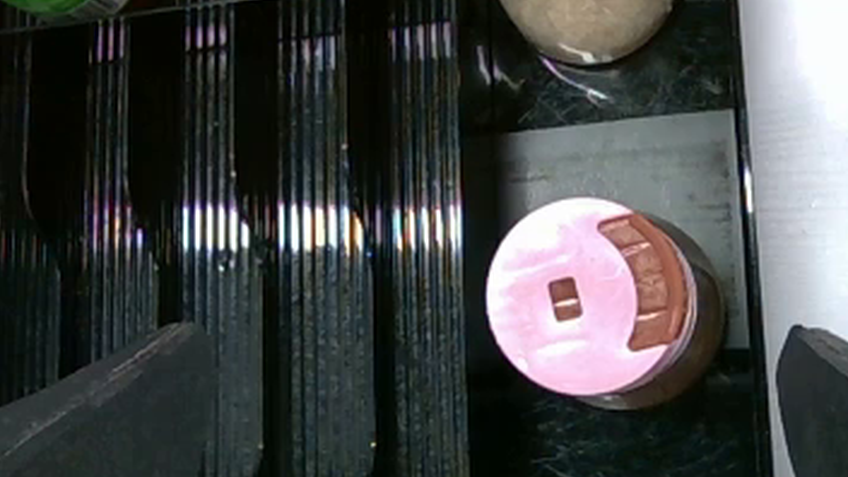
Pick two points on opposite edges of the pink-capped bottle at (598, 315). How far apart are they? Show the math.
Physical size ~ 4.5 cm
Edges: (563, 394), (643, 216)
Size in pixels = sqrt((643 - 563)**2 + (394 - 216)**2) = 195 px
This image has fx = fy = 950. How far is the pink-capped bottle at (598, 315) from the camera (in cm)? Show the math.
Depth = focal length * physical size / size in pixels = 950 * 4.5 / 195 = 21.9 cm
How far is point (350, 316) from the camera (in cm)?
34.2
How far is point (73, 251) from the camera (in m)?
0.37
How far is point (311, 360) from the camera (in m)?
0.34
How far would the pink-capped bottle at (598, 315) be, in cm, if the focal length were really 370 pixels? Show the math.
Depth = focal length * physical size / size in pixels = 370 * 4.5 / 195 = 8.5 cm
